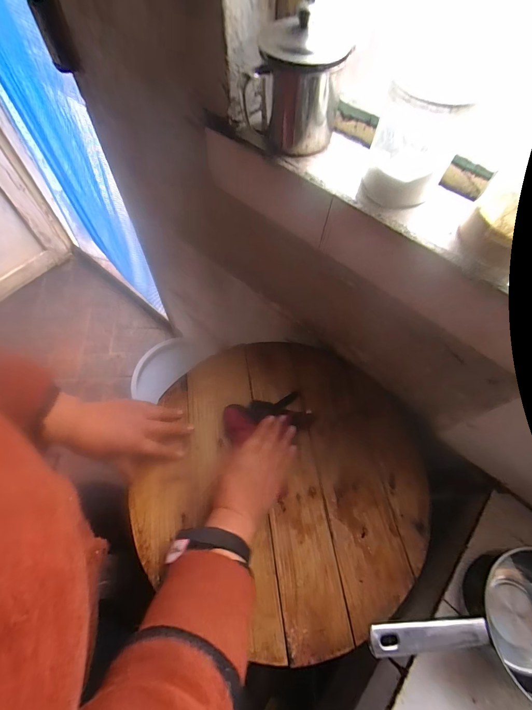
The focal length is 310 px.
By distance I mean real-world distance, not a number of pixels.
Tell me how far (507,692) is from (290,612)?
0.276 meters

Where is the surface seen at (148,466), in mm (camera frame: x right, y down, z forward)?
(-181, 172, 479)

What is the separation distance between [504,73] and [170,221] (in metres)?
0.768

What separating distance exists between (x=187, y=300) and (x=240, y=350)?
425 mm

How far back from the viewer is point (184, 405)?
1.726 ft

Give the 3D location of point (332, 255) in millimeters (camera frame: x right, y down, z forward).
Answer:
(91, -136, 426)

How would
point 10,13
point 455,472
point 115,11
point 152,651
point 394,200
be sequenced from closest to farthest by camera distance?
point 152,651
point 394,200
point 115,11
point 455,472
point 10,13

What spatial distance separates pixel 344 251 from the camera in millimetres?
407

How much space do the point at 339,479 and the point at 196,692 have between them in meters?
0.307

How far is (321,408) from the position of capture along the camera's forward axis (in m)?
0.537

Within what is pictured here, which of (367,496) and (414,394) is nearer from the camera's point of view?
(367,496)

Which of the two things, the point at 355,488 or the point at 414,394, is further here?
the point at 414,394

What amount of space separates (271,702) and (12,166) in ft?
6.364

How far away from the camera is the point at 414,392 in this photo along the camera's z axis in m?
0.530

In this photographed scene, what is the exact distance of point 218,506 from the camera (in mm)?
411

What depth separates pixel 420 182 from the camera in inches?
12.21

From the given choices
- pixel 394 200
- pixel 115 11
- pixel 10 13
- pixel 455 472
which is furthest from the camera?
pixel 10 13

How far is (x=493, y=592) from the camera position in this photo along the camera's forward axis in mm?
430

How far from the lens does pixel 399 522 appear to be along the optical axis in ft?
1.505

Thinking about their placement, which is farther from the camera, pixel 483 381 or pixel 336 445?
pixel 336 445

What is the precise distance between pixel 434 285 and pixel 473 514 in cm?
38.3

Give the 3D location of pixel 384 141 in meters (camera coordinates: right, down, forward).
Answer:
(0.126, -0.227, 0.332)

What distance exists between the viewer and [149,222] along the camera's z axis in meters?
0.715
